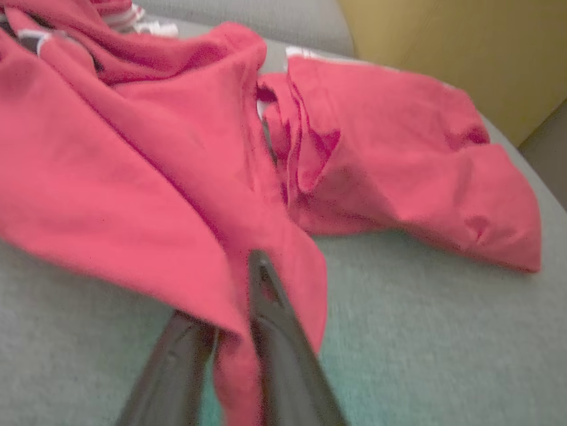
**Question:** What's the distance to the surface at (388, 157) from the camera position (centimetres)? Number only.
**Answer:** 17.6

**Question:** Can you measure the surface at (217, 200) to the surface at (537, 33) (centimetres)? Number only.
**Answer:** 55.7

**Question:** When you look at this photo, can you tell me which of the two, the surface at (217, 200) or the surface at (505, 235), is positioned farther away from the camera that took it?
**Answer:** surface at (505, 235)

